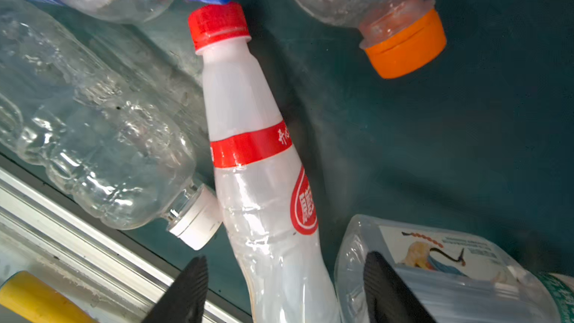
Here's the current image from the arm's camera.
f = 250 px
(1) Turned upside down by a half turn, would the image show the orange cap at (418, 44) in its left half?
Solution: yes
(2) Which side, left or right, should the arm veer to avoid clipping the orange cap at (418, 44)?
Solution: left
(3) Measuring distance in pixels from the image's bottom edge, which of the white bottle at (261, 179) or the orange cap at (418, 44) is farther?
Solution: the orange cap
